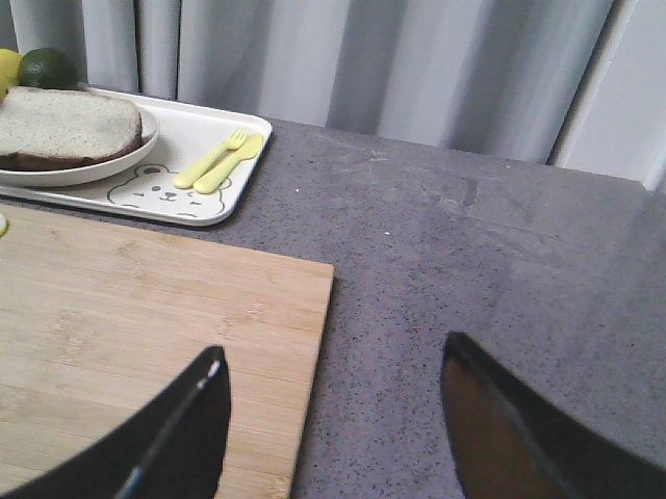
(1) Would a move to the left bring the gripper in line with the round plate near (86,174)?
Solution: yes
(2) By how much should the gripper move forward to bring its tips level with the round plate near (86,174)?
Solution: 0.379 m
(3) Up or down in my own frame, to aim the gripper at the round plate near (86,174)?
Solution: down
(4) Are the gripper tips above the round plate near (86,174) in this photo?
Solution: no
